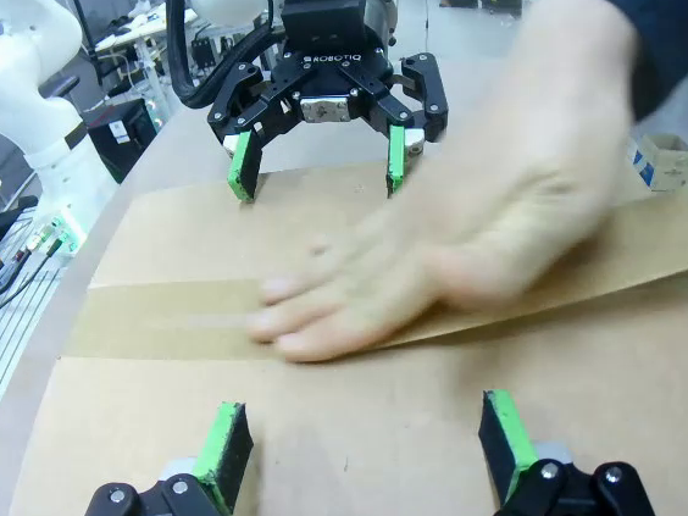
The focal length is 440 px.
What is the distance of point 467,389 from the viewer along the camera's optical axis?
0.535 ft

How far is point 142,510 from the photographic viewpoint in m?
0.085

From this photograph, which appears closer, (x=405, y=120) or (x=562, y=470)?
(x=562, y=470)

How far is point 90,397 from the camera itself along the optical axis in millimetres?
179

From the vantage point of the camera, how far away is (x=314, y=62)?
10.97 inches

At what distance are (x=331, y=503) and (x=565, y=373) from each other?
0.343 feet

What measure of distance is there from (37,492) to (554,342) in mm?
235

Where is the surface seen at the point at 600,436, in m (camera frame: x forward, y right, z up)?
(0.139, 0.098, -0.066)

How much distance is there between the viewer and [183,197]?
1.031ft

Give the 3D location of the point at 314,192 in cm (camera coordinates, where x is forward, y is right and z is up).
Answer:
(29.2, -2.0, 4.4)

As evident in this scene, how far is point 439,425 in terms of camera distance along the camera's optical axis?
0.505ft

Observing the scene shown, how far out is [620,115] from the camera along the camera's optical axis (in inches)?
5.63

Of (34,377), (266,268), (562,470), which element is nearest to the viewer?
(562,470)

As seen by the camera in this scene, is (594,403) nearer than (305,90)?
Yes

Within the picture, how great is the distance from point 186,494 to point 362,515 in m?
0.070

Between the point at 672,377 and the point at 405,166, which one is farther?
the point at 405,166

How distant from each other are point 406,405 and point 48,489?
0.159 m

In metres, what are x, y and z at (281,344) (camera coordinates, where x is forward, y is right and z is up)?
(0.182, -0.026, -0.036)

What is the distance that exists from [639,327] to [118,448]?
9.21 inches

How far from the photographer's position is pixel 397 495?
0.446 feet

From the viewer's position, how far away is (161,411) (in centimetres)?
16.9

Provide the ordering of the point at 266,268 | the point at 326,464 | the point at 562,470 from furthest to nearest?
the point at 266,268 > the point at 326,464 > the point at 562,470
